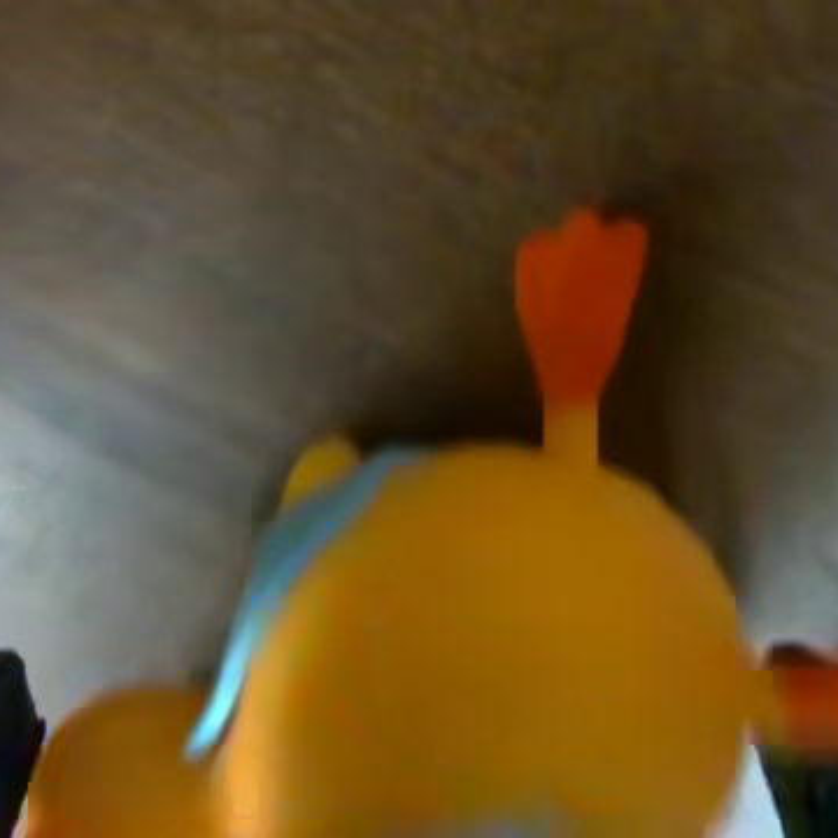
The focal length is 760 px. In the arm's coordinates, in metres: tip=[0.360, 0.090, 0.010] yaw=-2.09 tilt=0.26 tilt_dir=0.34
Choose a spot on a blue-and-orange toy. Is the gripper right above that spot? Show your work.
Blue-and-orange toy: at (496, 678)
Spot straight below the gripper: (429, 605)
Gap right in the image ≈ 0.013 m
Gap up in the image ≈ 0.018 m (measured parallel to the ground, though from here the point appears below the landing spot)
Image right, in the arm's axes = (cos(yaw), sin(yaw)) = (cos(-2.09), sin(-2.09)) = (-0.496, -0.868)
Image up, in the arm's axes = (-sin(yaw), cos(yaw)) = (0.868, -0.496)
Move = gap right · image right + gap up · image up = 0.013 · (-0.496, -0.868) + 0.018 · (0.868, -0.496) = (0.009, -0.020) m
New position = tip + move = (0.360, 0.090) + (0.009, -0.020) = (0.369, 0.070) m
Distance to move = √(0.009² + (-0.020)²) = 0.022 m
Lined up (within 0.02 m)? 0.022 ≥ 0.02, so no
